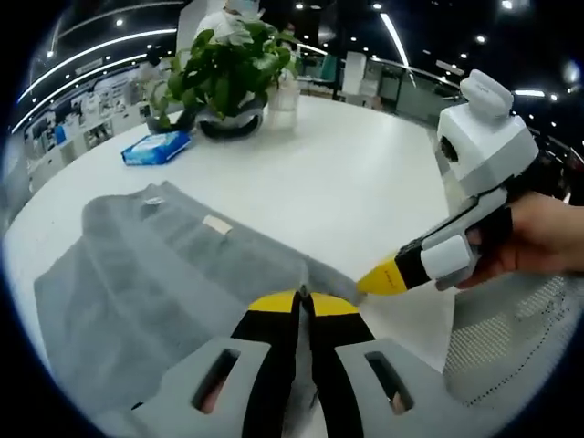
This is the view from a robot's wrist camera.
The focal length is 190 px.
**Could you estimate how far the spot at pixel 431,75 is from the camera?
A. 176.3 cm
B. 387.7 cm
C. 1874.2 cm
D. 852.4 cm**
B. 387.7 cm

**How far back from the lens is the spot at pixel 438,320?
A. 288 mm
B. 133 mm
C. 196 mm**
B. 133 mm

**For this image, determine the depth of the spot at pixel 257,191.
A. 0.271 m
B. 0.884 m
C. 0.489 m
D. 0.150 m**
A. 0.271 m

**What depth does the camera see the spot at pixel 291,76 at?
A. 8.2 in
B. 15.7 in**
B. 15.7 in

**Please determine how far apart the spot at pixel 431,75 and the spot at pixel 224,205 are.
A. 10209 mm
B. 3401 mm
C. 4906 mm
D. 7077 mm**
D. 7077 mm

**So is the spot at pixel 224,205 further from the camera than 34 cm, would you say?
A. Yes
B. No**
B. No

